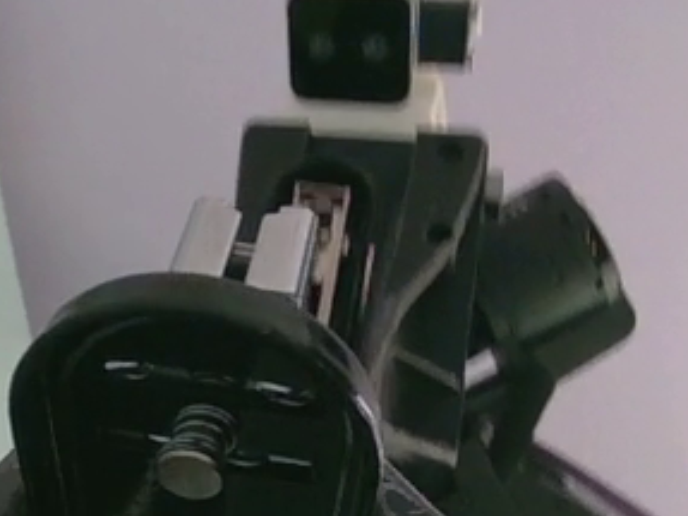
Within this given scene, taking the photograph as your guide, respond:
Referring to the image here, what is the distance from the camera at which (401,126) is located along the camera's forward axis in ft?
1.13

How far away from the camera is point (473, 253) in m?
0.32

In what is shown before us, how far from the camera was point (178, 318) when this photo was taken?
0.10m

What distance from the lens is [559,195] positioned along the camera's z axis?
0.40 metres

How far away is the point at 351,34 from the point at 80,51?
46.4 cm

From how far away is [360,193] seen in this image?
325 millimetres

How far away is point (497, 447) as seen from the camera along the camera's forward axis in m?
0.40

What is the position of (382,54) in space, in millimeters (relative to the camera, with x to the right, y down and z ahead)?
(11, -65, 341)

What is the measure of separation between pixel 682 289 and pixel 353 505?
28.23 inches

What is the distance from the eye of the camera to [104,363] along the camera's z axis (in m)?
0.10

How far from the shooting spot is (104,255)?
0.75 m

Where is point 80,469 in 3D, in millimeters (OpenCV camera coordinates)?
(-29, 23, 110)

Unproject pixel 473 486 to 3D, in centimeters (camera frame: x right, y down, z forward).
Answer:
(4.5, 8.2, 37.4)

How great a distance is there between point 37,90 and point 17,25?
5.0 cm

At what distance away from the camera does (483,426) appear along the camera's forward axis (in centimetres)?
39.8
